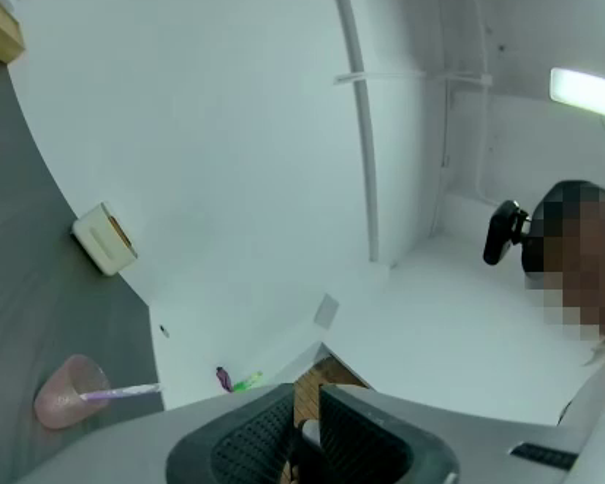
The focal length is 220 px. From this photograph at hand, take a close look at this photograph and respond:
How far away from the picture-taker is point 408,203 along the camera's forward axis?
148.3 centimetres

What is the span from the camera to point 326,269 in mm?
1260

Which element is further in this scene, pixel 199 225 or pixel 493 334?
pixel 493 334

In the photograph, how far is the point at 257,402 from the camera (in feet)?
0.256

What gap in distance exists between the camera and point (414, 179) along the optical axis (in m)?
1.419

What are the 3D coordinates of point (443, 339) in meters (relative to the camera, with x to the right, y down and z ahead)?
(0.848, 0.558, 1.099)

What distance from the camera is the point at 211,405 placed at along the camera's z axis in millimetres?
73

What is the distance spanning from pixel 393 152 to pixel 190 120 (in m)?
1.047

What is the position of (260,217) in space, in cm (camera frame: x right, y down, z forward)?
(-16.8, -10.3, 89.5)

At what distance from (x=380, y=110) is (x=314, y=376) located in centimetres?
153.4

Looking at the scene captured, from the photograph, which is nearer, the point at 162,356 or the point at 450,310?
the point at 162,356

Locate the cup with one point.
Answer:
[66,395]

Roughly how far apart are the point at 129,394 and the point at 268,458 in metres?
0.228

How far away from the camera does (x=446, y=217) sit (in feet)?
5.993

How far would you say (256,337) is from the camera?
109.3 cm

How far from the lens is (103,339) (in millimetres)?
333

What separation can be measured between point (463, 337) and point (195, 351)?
1500 mm
